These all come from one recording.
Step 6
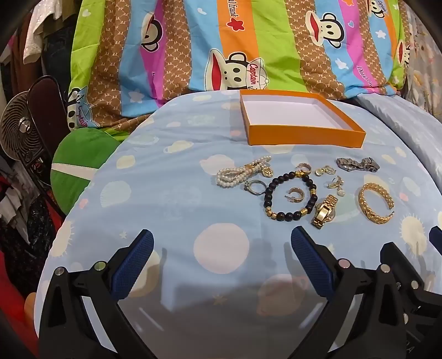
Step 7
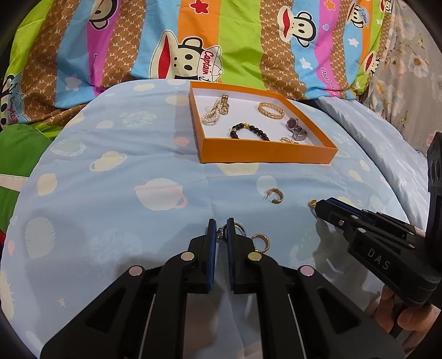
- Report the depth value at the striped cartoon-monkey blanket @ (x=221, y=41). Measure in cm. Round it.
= 40
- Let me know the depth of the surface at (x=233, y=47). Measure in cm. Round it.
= 41
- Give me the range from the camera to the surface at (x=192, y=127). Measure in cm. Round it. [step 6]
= 30
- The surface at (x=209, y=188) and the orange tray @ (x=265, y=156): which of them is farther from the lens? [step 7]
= orange tray @ (x=265, y=156)
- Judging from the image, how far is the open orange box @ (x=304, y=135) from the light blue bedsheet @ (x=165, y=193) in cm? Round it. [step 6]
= 20
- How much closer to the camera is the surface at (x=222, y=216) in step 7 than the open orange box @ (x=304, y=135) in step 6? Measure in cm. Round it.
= 7
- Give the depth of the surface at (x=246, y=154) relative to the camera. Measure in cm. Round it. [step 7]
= 18
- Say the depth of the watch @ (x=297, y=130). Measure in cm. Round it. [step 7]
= 27
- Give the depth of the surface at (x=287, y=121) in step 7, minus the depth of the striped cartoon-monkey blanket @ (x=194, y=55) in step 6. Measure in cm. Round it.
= -20
